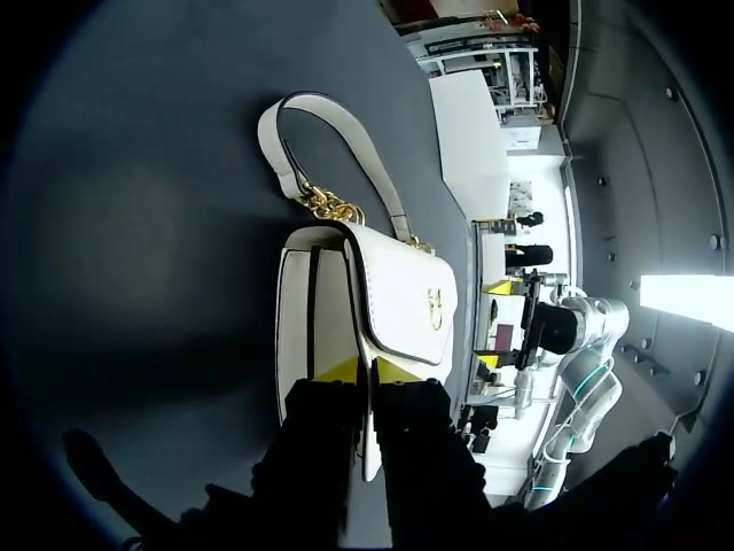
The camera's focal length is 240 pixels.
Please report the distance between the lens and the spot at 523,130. That's 126 in.
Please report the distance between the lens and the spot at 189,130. That's 3 in.
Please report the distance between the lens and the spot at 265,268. That's 5 in.
